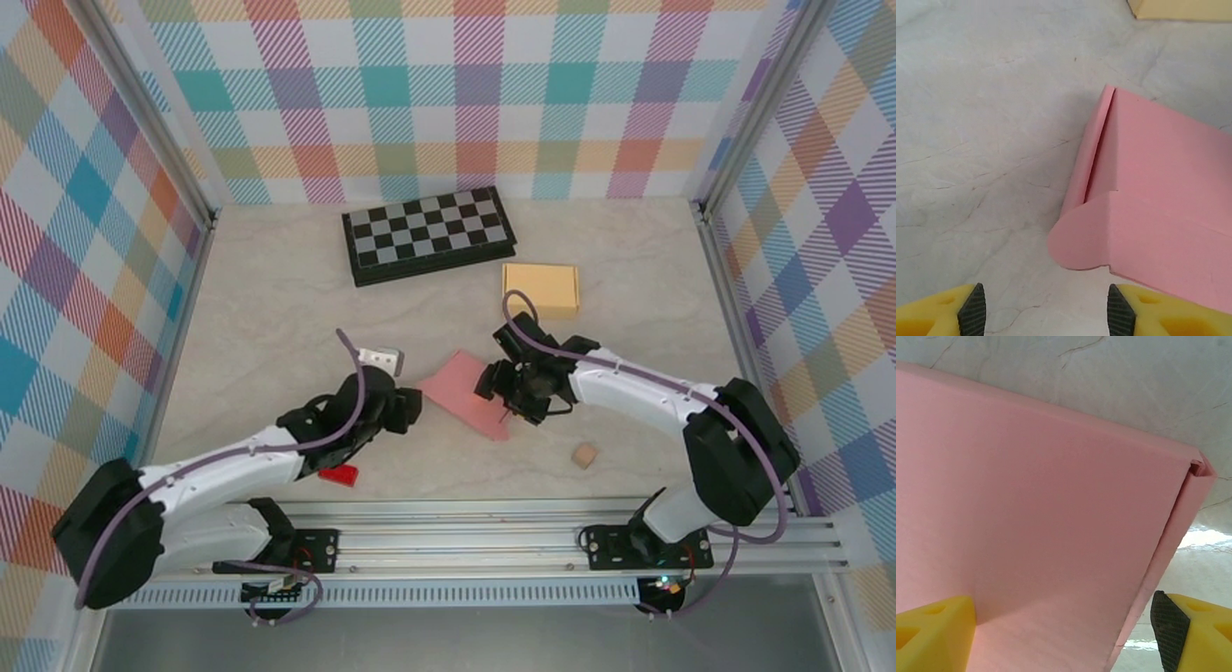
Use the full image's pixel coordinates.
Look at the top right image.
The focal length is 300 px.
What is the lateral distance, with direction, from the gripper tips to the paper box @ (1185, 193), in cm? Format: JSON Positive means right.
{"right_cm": 6.9}

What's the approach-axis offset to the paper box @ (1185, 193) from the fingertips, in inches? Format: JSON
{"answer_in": 2.4}

